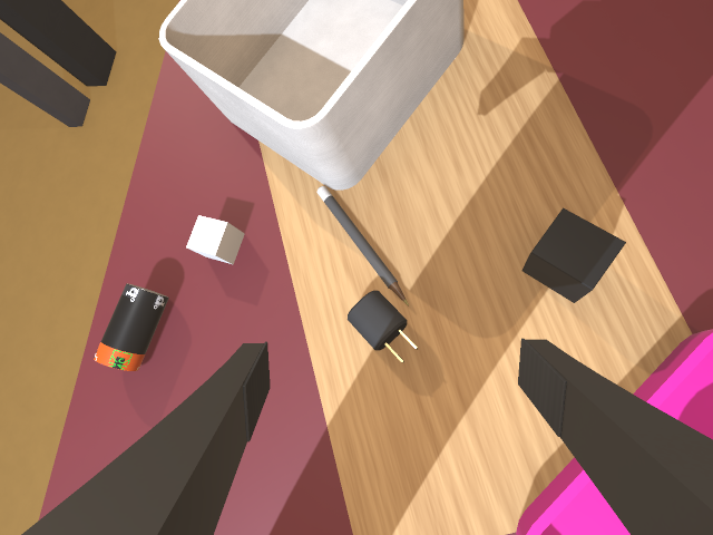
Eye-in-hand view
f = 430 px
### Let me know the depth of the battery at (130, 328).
Roughly 32.6 centimetres from the viewpoint.

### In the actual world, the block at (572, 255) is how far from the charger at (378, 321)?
Approximately 12.3 centimetres.

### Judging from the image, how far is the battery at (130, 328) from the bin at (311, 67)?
~26.0 centimetres

